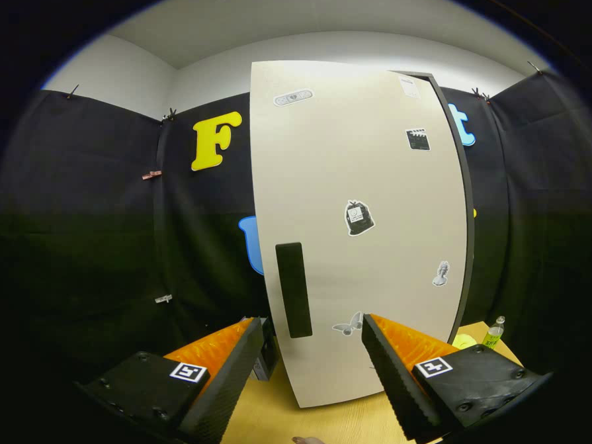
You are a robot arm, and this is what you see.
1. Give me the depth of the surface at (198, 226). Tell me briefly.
About 33.8 inches.
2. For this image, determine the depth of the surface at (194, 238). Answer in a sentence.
The depth is 33.7 inches.
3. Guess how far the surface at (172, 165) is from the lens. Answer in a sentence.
It's about 34.1 inches away.
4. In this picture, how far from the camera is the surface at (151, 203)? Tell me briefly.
33.2 inches from the camera.
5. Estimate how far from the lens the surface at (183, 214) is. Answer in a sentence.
The camera is 33.5 inches from the surface at (183, 214).
